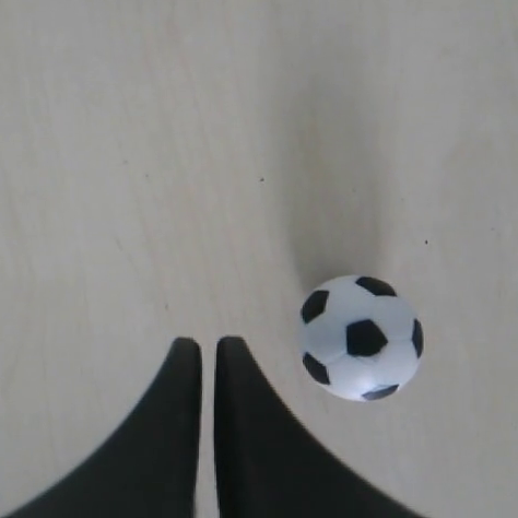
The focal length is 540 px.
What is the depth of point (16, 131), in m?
0.171
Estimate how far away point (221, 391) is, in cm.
9.2
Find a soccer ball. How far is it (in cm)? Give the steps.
Pixel: (361, 331)
Edge pixels: (361, 277), (361, 400)
Span in the image = 400 − 277 = 123 px
Physical span ≈ 3.3 cm
Distance = focal length × physical span / span in the image = 540 × 3.3 / 123 = 14.5 cm
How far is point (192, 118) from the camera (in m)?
0.168
